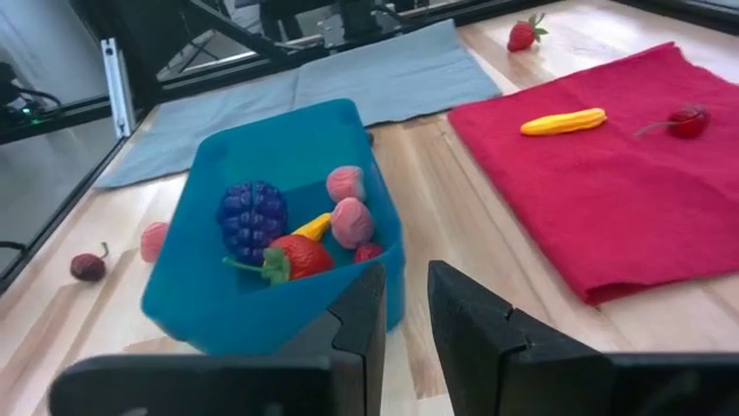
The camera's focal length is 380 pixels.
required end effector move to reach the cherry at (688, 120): 21.9 cm right, then 2.2 cm up, then 17.9 cm forward
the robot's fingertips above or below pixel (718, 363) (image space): above
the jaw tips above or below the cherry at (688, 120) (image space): below
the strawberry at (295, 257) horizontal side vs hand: left
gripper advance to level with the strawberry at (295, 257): 9.8 cm
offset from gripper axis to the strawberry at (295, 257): 5.4 cm left, then 4.6 cm down
